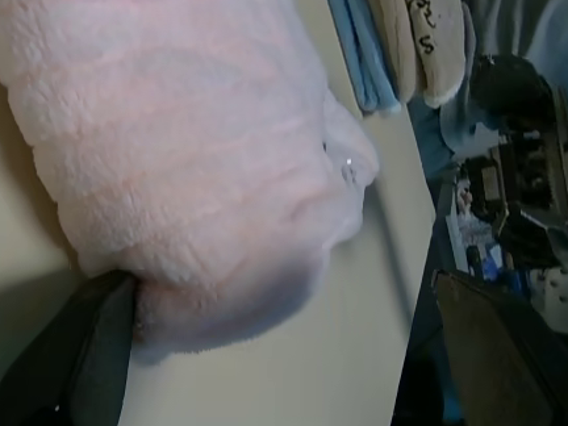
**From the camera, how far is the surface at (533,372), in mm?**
85 millimetres

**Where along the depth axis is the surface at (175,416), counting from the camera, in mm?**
139 millimetres

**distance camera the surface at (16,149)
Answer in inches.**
4.6 inches

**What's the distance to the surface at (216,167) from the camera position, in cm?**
12.5 centimetres

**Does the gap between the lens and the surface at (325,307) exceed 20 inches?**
No

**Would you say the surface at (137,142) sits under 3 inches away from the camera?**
No

